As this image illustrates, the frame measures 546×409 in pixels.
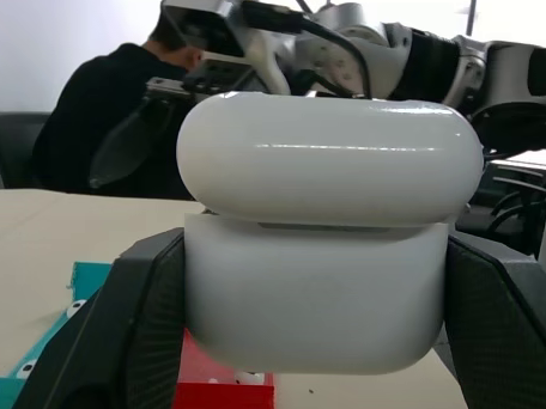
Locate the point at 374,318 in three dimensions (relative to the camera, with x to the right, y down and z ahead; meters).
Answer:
(0.018, 0.021, 0.085)

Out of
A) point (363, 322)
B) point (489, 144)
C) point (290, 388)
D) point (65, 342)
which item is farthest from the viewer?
point (489, 144)

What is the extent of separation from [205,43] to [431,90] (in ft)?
0.55

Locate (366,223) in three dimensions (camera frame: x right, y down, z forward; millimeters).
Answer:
(17, 3, 84)

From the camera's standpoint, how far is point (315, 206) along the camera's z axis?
8.1 cm

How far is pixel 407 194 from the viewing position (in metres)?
0.08

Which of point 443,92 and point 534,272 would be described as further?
point 443,92

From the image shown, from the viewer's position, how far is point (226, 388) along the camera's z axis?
0.21 m

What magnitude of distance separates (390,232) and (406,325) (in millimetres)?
17

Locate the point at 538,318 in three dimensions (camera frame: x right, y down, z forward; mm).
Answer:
(36, 16, 63)

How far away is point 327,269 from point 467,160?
0.03 metres

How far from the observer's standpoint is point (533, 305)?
65 mm

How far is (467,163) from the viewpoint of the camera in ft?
0.27

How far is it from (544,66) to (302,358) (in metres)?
0.32

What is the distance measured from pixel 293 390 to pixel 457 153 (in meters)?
0.23

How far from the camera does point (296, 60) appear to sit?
13.23 inches

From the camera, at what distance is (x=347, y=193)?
80mm

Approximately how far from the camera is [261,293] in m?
0.09

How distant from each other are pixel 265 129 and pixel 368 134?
0.058ft

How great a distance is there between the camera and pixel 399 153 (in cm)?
8.0

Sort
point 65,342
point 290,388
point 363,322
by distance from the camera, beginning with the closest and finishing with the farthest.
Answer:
1. point 65,342
2. point 363,322
3. point 290,388

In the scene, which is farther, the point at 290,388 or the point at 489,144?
the point at 489,144
